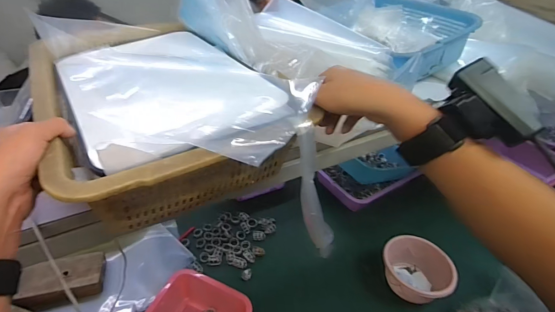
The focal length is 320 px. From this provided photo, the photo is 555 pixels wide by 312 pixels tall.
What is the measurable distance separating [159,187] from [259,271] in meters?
0.592

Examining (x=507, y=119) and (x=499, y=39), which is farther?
(x=499, y=39)

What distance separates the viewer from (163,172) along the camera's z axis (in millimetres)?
249

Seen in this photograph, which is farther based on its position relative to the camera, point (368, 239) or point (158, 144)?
point (368, 239)

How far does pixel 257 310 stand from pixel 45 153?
0.634 metres

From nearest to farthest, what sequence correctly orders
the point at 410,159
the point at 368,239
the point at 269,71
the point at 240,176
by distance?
the point at 410,159
the point at 240,176
the point at 269,71
the point at 368,239

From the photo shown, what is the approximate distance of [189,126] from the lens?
290 mm

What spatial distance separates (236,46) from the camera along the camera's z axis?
1.360 ft

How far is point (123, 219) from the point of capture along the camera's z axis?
0.291 meters

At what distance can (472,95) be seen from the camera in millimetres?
258

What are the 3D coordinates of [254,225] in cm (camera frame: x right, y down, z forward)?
(-6.7, 18.9, 90.8)

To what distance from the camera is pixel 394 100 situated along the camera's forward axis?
277 mm

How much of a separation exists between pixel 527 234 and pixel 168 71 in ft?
1.151

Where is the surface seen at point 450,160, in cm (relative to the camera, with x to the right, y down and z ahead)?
(13.4, 0.2, 27.1)

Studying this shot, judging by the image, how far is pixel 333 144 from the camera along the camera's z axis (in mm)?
464

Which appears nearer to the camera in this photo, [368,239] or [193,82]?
[193,82]

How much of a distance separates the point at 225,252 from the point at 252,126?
61.7 cm

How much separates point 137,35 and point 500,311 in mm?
877

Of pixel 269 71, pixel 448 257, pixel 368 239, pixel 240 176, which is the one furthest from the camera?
pixel 368 239

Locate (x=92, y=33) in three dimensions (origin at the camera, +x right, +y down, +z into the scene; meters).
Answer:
(-0.273, -0.181, 0.441)

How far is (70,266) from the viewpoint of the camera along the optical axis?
73.6 cm

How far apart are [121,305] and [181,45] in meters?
0.581

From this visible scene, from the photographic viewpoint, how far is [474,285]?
77.4 centimetres
